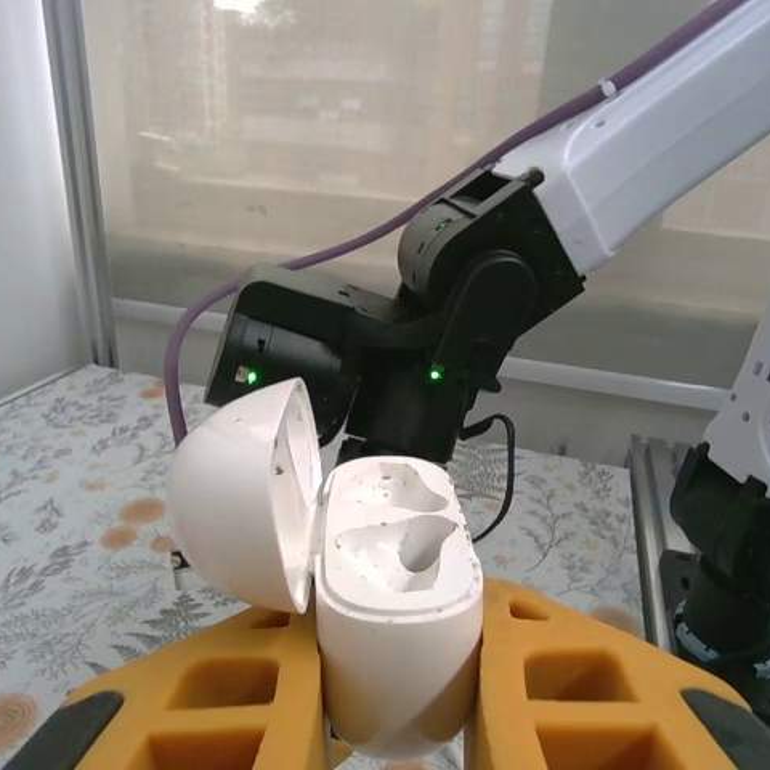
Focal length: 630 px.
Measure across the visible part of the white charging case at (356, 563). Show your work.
Real size ~ 4.6 cm
Opposite edges: (221, 408), (474, 698)
Apparent size = sqrt((474 - 221)**2 + (698 - 408)**2) = 385 px
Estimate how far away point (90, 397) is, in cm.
76.8
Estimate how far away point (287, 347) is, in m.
0.27
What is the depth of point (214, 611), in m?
0.46
